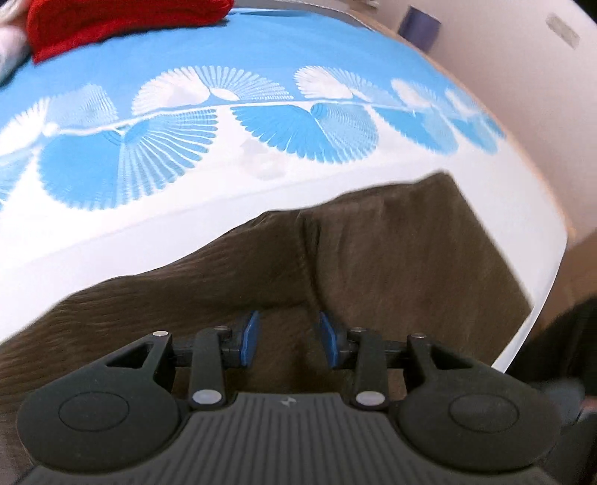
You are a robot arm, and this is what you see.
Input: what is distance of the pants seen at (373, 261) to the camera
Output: 9.6 inches
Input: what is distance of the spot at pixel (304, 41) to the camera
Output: 24.6 inches
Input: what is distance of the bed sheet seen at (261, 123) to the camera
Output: 14.9 inches
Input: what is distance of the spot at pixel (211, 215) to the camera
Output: 11.2 inches
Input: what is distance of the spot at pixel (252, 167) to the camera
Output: 13.0 inches
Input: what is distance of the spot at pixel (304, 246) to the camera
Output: 9.0 inches
